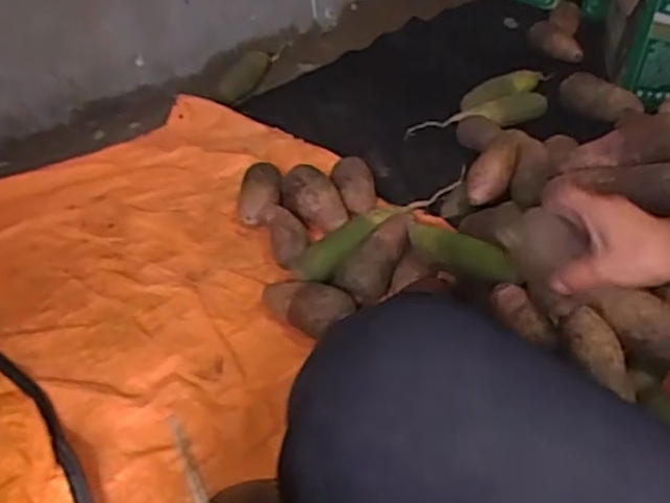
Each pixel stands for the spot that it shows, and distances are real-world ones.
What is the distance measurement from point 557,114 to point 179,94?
74.5 centimetres

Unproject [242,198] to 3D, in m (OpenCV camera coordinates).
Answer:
(-0.147, -0.084, 1.104)

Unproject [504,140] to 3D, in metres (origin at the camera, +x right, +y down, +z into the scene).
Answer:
(0.277, -0.181, 1.096)

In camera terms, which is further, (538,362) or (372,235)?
(372,235)

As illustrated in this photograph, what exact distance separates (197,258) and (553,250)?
2.011 ft

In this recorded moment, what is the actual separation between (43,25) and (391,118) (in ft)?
2.211

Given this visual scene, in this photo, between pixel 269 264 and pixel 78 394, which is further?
pixel 269 264

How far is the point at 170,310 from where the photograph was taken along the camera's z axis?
969 mm

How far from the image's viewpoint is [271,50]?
5.046ft

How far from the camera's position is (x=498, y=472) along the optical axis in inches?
11.31

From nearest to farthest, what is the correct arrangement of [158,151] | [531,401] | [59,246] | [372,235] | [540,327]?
[531,401] → [540,327] → [372,235] → [59,246] → [158,151]

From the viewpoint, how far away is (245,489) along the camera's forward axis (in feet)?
2.291

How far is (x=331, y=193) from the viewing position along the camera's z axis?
3.570 feet

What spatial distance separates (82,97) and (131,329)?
0.587m

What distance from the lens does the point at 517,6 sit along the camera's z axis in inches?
71.42

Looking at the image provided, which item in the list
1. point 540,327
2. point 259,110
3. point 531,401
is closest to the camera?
point 531,401

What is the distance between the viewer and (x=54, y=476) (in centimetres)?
74.1

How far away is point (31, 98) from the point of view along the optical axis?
1266mm

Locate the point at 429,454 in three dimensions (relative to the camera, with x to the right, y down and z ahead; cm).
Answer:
(4.1, 8.7, 28.9)

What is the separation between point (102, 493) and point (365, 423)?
556mm

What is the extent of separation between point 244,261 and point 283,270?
0.080 metres

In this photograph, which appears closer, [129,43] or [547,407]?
[547,407]

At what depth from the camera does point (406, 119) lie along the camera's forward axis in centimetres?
146.8
